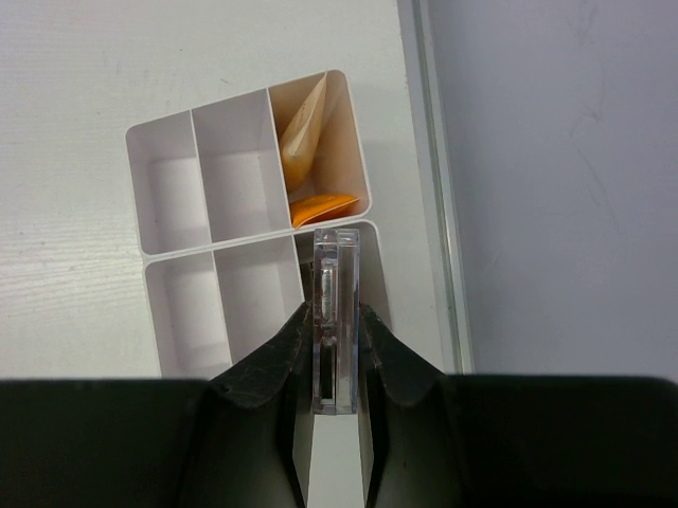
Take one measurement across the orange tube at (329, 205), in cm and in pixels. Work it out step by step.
Physical size: about 4.5 cm
Edge pixels: (290, 215), (358, 198)
Size in pixels = sqrt((358 - 290)^2 + (215 - 198)^2) = 70 px
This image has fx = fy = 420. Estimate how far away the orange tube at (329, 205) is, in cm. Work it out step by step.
Depth = focal length * physical size / size in pixels = 420 * 4.5 / 70 = 27.0 cm
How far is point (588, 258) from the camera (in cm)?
31.1
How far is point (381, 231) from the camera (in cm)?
39.3
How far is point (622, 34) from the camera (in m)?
0.27
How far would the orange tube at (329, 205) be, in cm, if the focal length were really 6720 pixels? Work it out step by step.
Depth = focal length * physical size / size in pixels = 6720 * 4.5 / 70 = 432.0 cm
